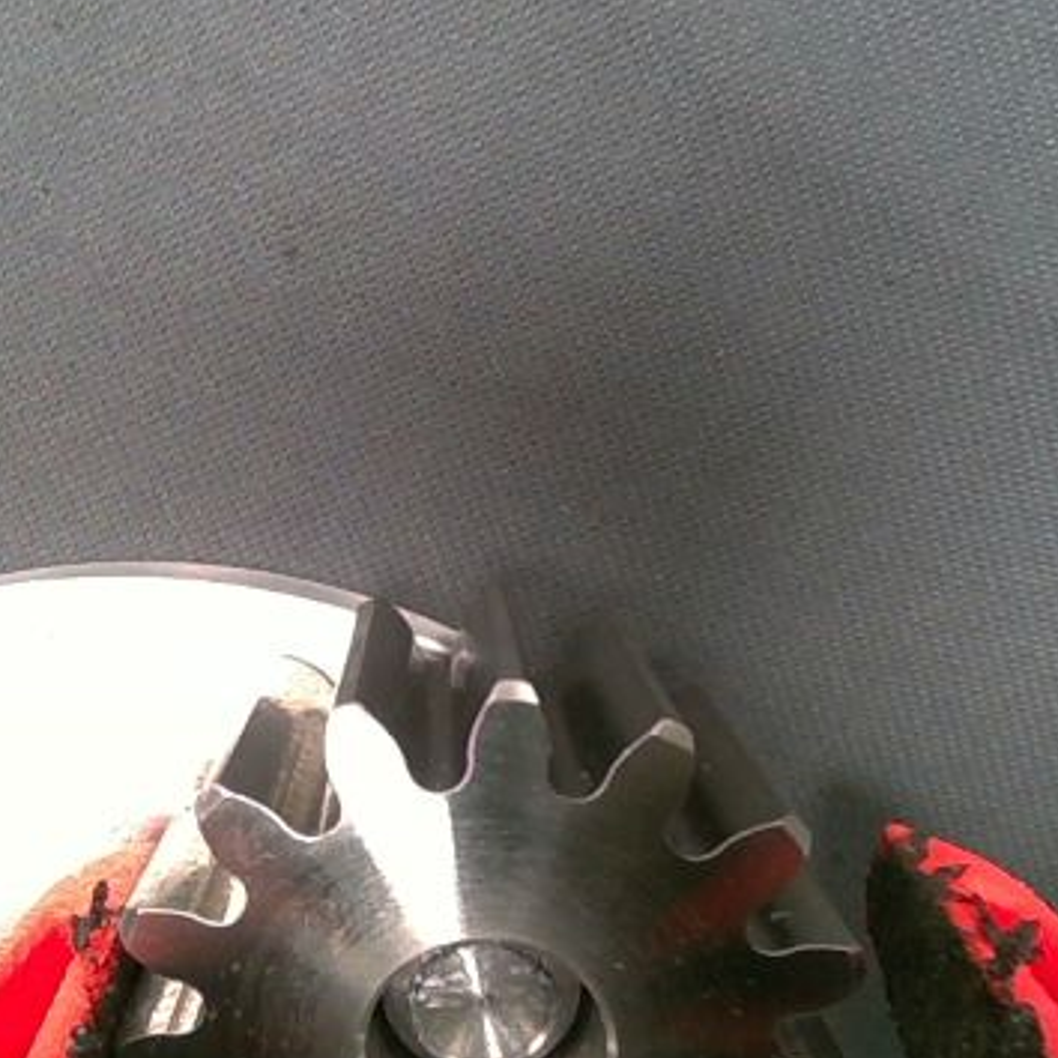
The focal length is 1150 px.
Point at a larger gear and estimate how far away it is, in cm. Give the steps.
Pixel: (494, 1056)
Edges: (123, 937), (844, 989)
Span in the image = √((844 - 123)² + (989 - 937)²) = 723 px
Physical span ≈ 4.7 cm
Distance = focal length × physical span / span in the image = 1150 × 4.7 / 723 = 7.5 cm
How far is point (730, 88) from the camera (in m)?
0.098
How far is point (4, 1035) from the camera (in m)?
0.074
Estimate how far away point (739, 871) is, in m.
0.074
